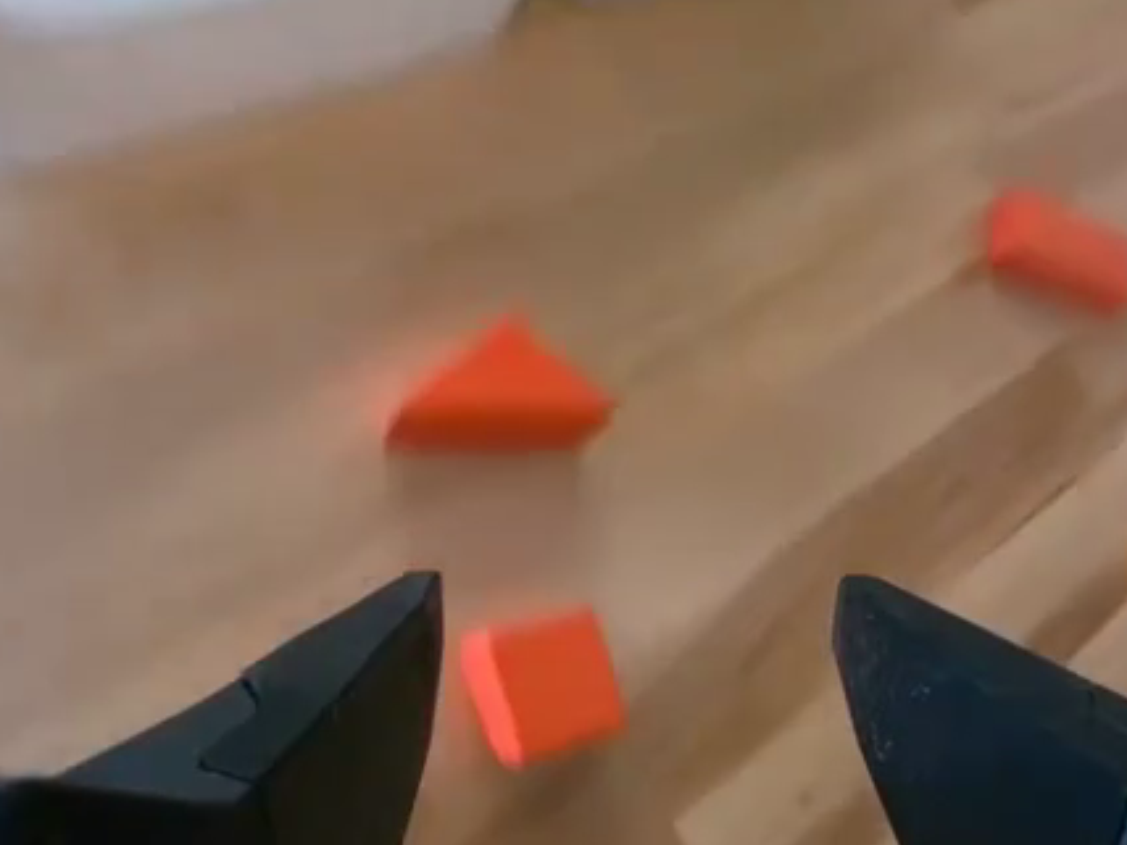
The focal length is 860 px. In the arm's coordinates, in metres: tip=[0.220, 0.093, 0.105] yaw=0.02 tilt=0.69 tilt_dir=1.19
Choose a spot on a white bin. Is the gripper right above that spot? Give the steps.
White bin: pixel (11, 75)
Going straight down, the gripper lands at: (496, 659)
Gap right in the picture ≈ -0.115 m
Gap up in the picture ≈ 0.121 m
Picture right, in the arm's axes = (cos(yaw), sin(yaw)) = (cos(0.02), sin(0.02)) = (1.000, 0.020)
Picture up, in the arm's axes = (-sin(yaw), cos(yaw)) = (-0.020, 1.000)
Move = gap right × picture right + gap up × picture up = -0.115 × (1.000, 0.020) + 0.121 × (-0.020, 1.000) = (-0.117, 0.119) m
Target = tip + move = (0.220, 0.093) + (-0.117, 0.119) = (0.103, 0.212) m
Distance to move = √((-0.117)² + 0.119²) = 0.167 m
Lined up (within 0.02 m)? 0.167 ≥ 0.02, so no
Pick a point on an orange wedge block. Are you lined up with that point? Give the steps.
Orange wedge block: pixel (1065, 254)
Going straight down, the gripper lands at: (496, 659)
Gap right in the picture ≈ 0.213 m
Gap up in the picture ≈ 0.149 m
Picture right, in the arm's axes = (cos(yaw), sin(yaw)) = (cos(0.02), sin(0.02)) = (1.000, 0.020)
Picture up, in the arm's axes = (-sin(yaw), cos(yaw)) = (-0.020, 1.000)
Move = gap right × picture right + gap up × picture up = 0.213 × (1.000, 0.020) + 0.149 × (-0.020, 1.000) = (0.210, 0.153) m
Target = tip + move = (0.220, 0.093) + (0.210, 0.153) = (0.430, 0.246) m
Distance to move = √(0.210² + 0.153²) = 0.260 m
Lined up (within 0.02 m)? 0.260 ≥ 0.02, so no
